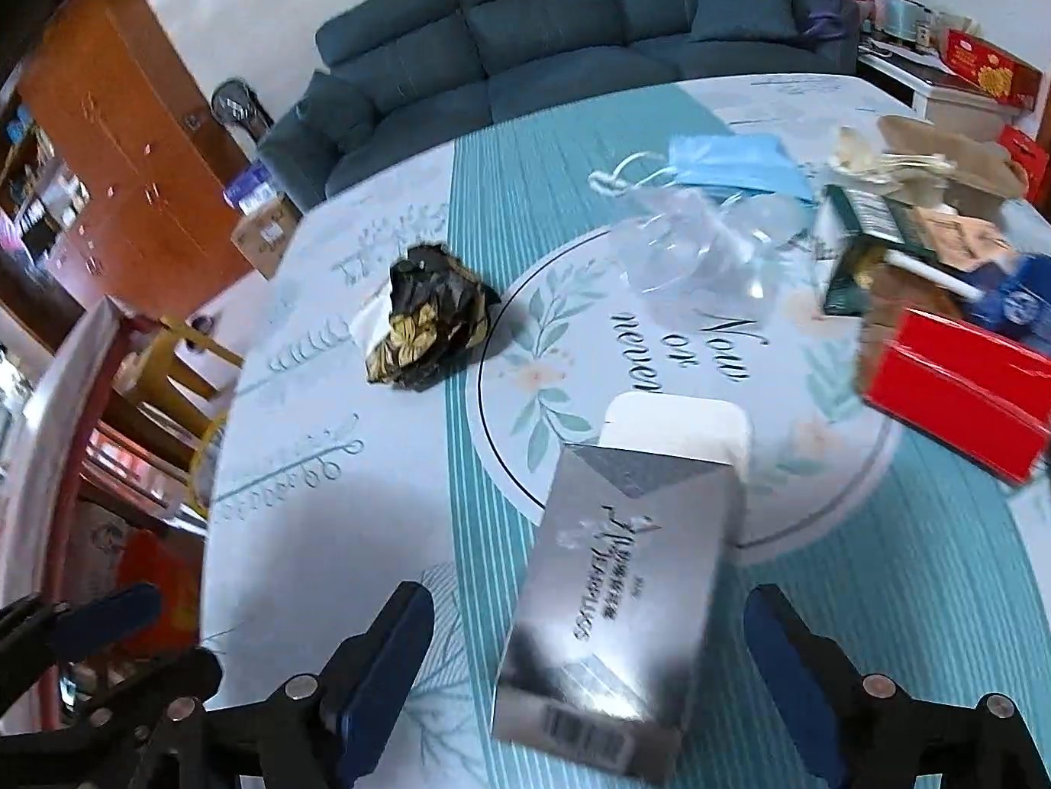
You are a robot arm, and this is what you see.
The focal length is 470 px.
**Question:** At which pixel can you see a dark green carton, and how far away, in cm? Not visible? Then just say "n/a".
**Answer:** (859, 253), 17.5 cm

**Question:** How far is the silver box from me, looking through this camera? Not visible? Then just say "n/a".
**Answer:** 14.2 cm

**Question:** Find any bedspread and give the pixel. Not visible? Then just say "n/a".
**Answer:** n/a

